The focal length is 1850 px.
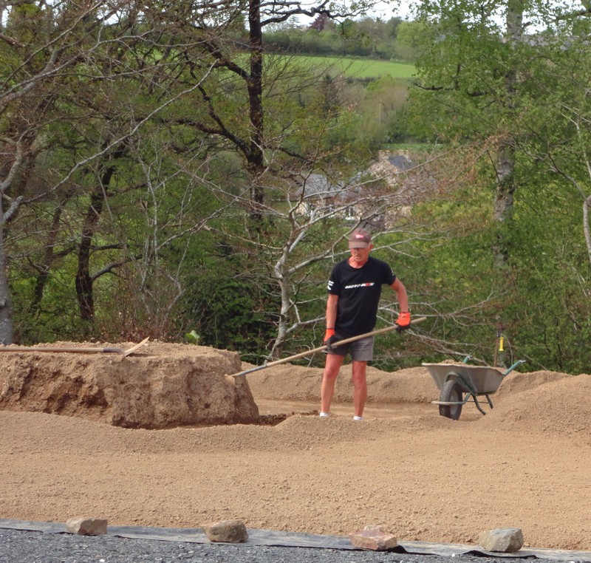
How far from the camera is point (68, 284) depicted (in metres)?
33.1

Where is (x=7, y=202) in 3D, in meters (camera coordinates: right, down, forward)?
(-4.53, -1.25, 29.08)

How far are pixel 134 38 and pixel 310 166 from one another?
3.91m

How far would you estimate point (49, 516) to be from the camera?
944 cm

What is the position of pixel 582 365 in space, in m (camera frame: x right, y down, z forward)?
(4.28, 1.25, 27.64)

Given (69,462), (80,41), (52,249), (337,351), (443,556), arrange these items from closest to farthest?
(443,556)
(69,462)
(337,351)
(80,41)
(52,249)

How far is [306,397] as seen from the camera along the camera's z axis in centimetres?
2241

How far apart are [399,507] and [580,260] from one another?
1804cm

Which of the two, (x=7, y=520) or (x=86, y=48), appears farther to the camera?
(x=86, y=48)

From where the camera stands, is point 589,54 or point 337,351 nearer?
point 337,351

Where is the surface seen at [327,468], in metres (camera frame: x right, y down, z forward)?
(0.22, 1.27, 12.52)

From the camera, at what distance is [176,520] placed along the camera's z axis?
9.34 meters

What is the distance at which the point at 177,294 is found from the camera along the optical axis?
26.6 meters

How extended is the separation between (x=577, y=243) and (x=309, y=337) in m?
4.40

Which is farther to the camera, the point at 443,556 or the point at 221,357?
the point at 221,357

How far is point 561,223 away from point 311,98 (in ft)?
19.9

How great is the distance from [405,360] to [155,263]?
468 cm

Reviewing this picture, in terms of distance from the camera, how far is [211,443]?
13.9 metres

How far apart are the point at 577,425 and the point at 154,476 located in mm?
5408

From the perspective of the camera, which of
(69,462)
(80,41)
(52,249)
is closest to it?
(69,462)

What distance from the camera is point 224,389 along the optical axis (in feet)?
54.6

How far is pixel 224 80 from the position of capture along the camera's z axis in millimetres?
34250

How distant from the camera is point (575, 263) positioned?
27531 millimetres
